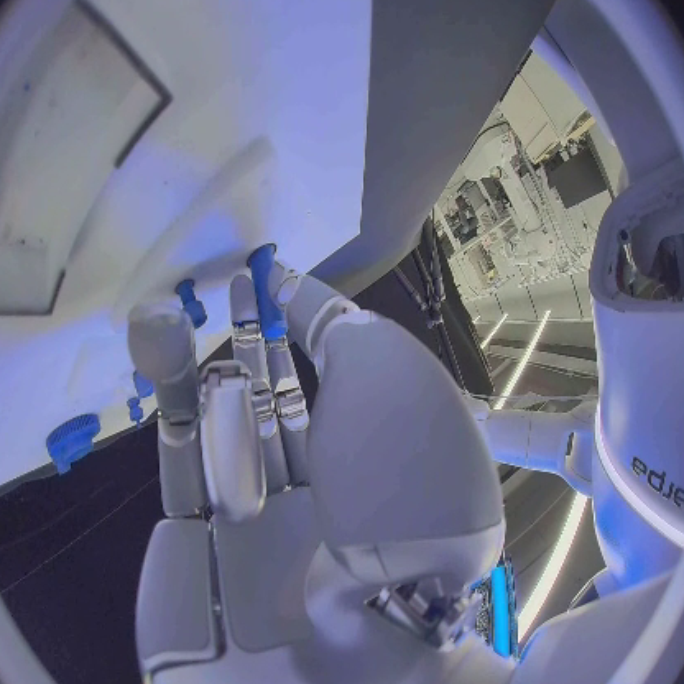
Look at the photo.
The spot at pixel 513,328 and the blue peg at 262,288 sit about 520.6 centimetres from each other.
For the spot at pixel 510,293 versus the blue peg at 262,288, the deeper object is the spot at pixel 510,293.
In camera coordinates, the spot at pixel 189,219 has a depth of 7.2 centimetres.
Between the spot at pixel 178,231 and the spot at pixel 332,245, the more distant from the lens is the spot at pixel 332,245.
Measured from the camera, the spot at pixel 461,308 is 145.0 centimetres away.
In the comparison between the spot at pixel 513,328 and the spot at pixel 155,234, the closer to the camera is the spot at pixel 155,234.
A straight line from the spot at pixel 178,231 to the spot at pixel 155,234 would be 1.0 centimetres long.
